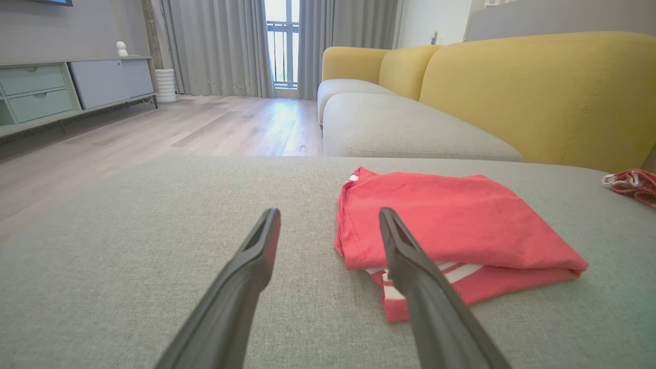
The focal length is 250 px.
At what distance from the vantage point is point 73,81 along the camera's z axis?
5.243ft

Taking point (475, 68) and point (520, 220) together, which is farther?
point (475, 68)

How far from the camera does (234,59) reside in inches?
132.94

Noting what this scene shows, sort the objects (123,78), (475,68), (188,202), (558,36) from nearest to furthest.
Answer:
(188,202) < (558,36) < (475,68) < (123,78)

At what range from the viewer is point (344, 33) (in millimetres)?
3272

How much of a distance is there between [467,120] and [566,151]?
1.529 feet

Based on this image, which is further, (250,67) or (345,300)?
(250,67)

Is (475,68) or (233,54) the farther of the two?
(233,54)

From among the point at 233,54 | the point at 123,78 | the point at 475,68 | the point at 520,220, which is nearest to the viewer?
the point at 520,220

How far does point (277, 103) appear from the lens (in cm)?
316.0

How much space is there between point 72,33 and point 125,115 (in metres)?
0.721

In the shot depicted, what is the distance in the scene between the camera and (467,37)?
160.7 centimetres

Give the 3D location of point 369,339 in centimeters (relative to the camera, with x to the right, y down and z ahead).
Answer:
(2.9, 10.1, 17.3)

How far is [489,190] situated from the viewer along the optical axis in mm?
274

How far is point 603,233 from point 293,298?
0.364 meters

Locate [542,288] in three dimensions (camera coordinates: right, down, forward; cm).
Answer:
(18.8, 8.2, 21.1)

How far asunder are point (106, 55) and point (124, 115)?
24.00 inches

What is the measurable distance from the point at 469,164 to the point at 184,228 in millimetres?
470

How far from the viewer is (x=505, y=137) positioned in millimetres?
835

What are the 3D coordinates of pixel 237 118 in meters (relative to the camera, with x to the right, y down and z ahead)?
(-0.852, -0.726, 2.346)

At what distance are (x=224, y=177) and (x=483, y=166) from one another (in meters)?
0.449

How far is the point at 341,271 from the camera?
218 mm

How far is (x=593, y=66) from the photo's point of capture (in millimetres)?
572
